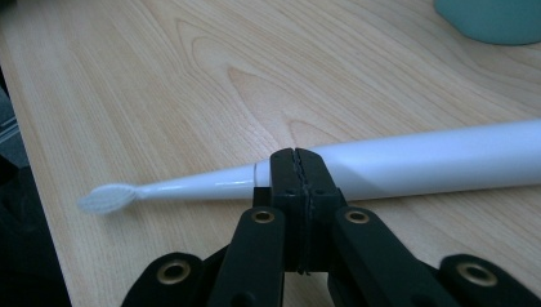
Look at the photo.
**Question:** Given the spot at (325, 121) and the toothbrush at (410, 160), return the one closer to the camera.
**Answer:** the toothbrush at (410, 160)

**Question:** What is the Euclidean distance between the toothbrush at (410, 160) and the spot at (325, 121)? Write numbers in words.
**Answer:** forty-nine millimetres

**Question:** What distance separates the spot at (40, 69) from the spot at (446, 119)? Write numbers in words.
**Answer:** two hundred sixty-seven millimetres

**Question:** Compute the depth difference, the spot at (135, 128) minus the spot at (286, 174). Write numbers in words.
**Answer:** seventy-six millimetres

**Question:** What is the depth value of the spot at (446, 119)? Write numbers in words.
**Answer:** one hundred thirty-four millimetres

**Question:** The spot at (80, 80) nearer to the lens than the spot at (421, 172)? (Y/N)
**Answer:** N

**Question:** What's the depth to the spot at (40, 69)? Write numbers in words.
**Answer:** two hundred four millimetres

